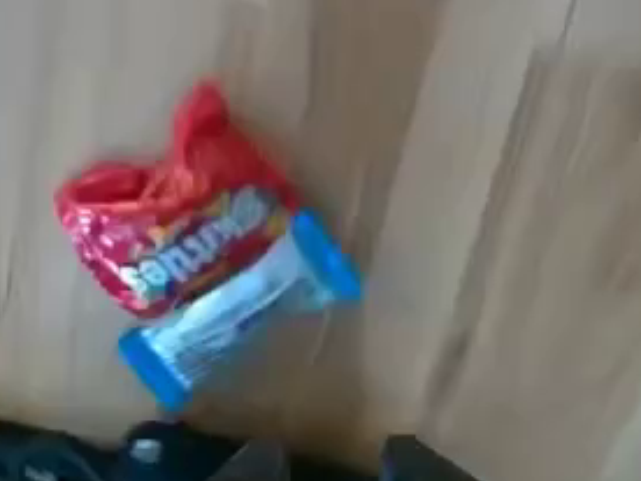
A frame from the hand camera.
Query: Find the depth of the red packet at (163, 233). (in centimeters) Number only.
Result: 25.1
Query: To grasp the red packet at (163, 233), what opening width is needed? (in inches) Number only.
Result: 1.8
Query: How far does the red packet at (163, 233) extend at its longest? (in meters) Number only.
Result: 0.072
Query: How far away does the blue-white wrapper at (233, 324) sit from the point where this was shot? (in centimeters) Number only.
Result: 26.2
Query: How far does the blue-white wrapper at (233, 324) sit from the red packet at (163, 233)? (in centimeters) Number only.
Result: 3.9
